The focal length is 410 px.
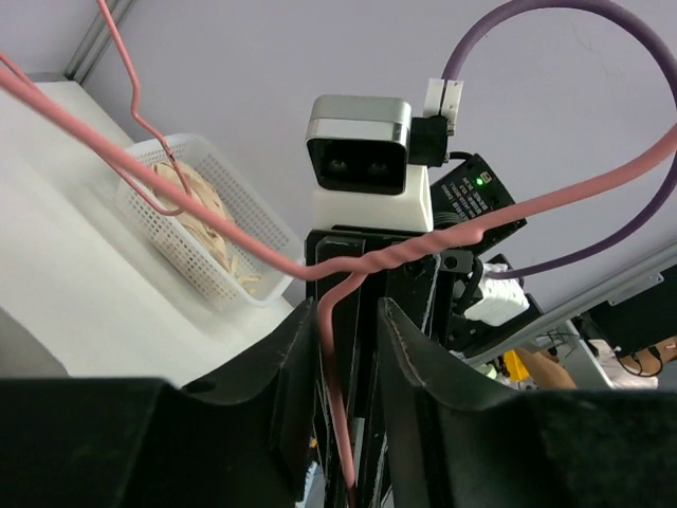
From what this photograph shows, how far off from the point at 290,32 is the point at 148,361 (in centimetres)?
60.7

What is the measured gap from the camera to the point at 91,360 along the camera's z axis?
53.8 centimetres

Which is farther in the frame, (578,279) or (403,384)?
(578,279)

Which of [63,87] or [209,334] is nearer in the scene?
[209,334]

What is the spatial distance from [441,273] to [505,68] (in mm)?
627

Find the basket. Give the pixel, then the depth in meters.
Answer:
[238, 191], 0.875 meters

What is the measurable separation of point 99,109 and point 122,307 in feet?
1.507

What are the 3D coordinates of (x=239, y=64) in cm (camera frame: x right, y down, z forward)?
(-20.0, -36.5, 78.6)

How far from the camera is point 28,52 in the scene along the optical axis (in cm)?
71.9

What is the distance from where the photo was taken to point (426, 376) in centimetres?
7.8

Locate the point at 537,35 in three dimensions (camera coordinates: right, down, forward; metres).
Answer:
(0.314, -0.354, 0.661)

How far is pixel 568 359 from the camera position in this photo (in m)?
1.051

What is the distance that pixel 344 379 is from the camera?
17.1 centimetres

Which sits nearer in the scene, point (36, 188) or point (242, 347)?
point (36, 188)

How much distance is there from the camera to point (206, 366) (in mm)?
667

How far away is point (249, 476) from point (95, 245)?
69.1cm

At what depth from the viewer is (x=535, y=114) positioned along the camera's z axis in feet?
2.324

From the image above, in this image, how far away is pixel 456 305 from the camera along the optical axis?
0.322 meters
